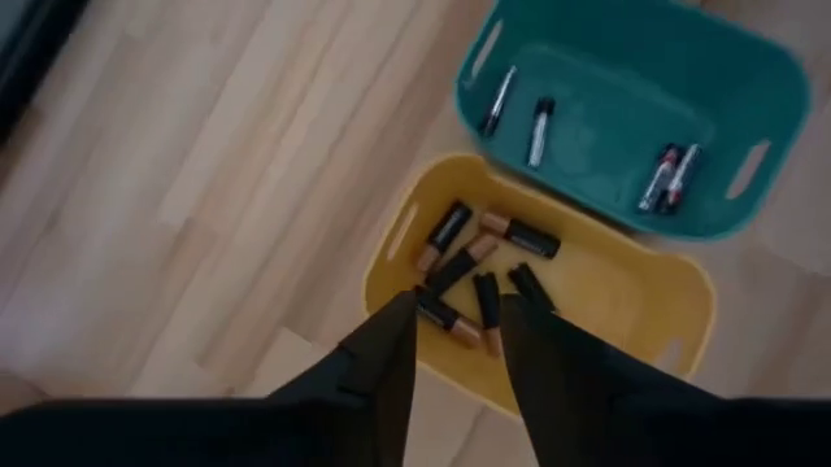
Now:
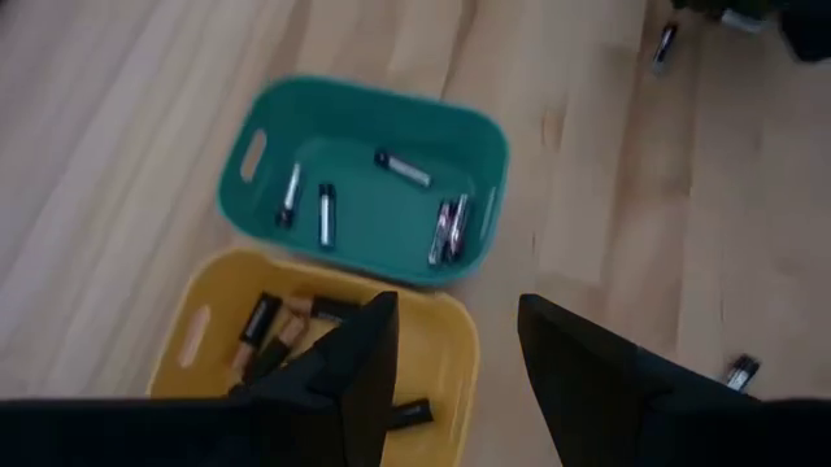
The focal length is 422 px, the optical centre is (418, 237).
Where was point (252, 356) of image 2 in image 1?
[435, 261]
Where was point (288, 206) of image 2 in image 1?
[495, 114]
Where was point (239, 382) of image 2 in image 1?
[421, 283]
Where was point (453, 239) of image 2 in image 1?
[674, 190]
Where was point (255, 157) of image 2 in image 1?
[485, 52]
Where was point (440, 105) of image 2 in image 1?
[733, 29]
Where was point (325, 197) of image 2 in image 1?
[543, 115]
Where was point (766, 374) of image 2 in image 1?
out of view
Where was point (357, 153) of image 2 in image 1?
[580, 69]
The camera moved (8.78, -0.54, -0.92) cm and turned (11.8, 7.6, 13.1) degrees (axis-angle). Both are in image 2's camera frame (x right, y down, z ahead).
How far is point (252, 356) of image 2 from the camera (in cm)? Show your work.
Match in image 1: (435, 261)
Lens distortion: small
Corrected for the turn = (435, 261) rotated by (-11.8, -7.6, -13.1) degrees = (394, 352)
Shift in x = 394 - 252 = 142 px
Pixels from centre = 394 - 418 = -24 px
Depth = (focal length * move right - pixels from centre * move ahead) / shift = (422 * 8.78 - (-24) * (-0.92)) / 142 = (3705.16 - 22.08) / 142 = 3683.08 / 142 = 25.9 cm
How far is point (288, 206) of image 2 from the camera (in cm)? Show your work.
Match in image 1: (495, 114)
Lens distortion: small
Corrected for the turn = (495, 114) rotated by (-11.8, -7.6, -13.1) degrees = (418, 197)
Shift in x = 418 - 288 = 130 px
Pixels from centre = 418 - 418 = 0 px
Depth = (focal length * move right - pixels from centre * move ahead) / shift = (422 * 8.78 - 0 * (-0.92)) / 130 = (3705.16 - 0) / 130 = 3705.16 / 130 = 28.5 cm
